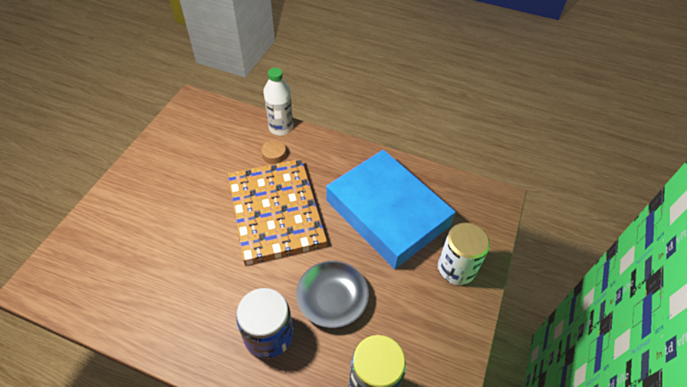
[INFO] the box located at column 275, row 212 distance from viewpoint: 100.5cm
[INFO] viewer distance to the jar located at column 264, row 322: 78.1cm
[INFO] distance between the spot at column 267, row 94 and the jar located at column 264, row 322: 51.1cm
